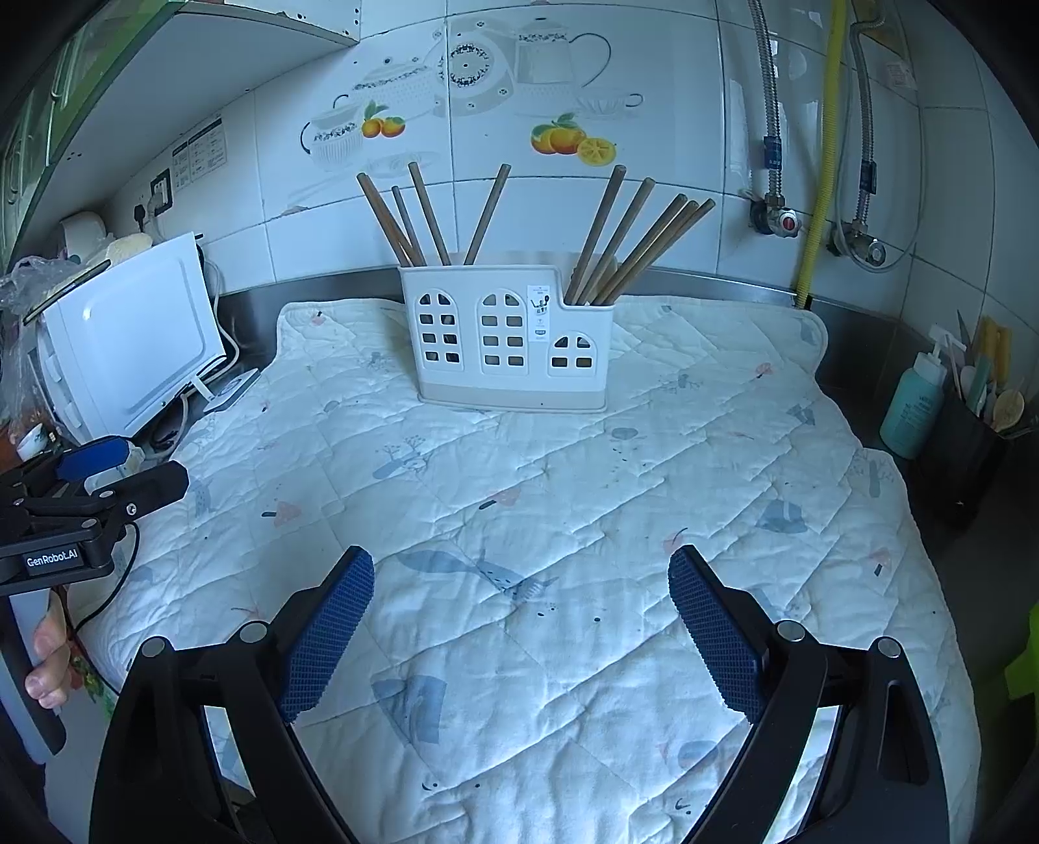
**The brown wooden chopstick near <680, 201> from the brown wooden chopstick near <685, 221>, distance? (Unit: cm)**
The distance is about 2.1 centimetres.

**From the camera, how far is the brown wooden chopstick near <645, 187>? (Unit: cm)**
Somewhere near 21.7 centimetres.

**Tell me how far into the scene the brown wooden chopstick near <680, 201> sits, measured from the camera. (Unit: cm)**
The camera is 22.2 centimetres from the brown wooden chopstick near <680, 201>.

